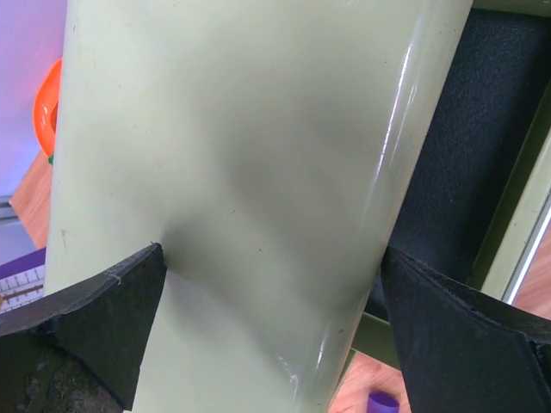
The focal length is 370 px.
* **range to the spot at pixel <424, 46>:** 110 millimeters
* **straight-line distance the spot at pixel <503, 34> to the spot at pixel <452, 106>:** 50 millimeters
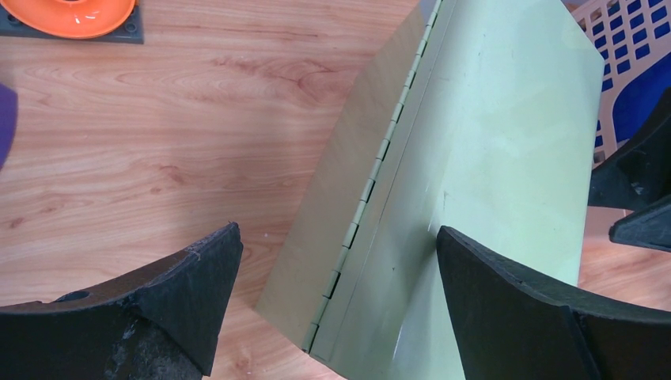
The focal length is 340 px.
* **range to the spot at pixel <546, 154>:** 203 millimeters
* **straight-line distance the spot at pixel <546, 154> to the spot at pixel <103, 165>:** 332 millimeters
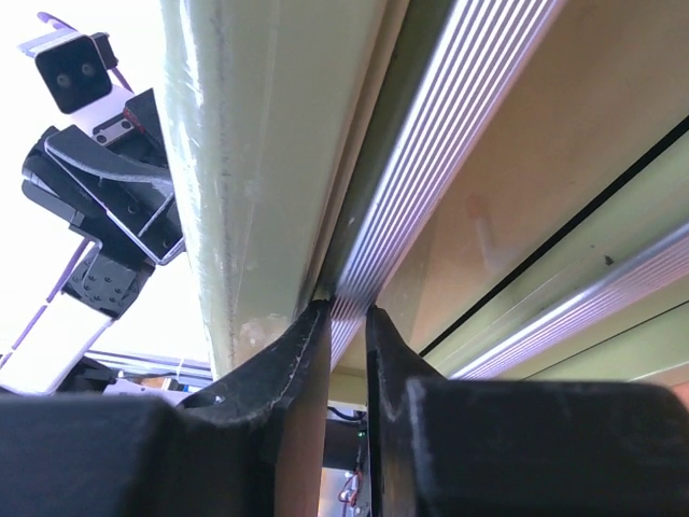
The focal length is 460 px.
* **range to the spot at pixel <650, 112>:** 93 millimeters
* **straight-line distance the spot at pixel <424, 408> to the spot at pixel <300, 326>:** 86 millimeters
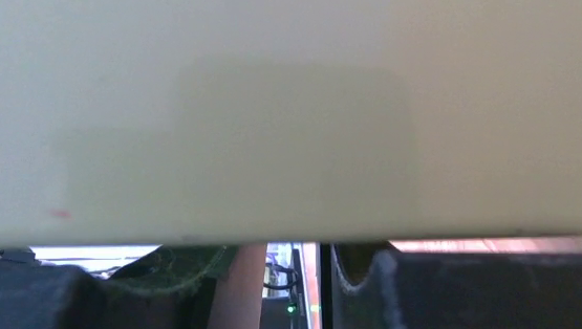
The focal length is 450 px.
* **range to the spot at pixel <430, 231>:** 76 millimeters
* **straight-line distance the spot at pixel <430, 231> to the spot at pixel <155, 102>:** 51 millimeters
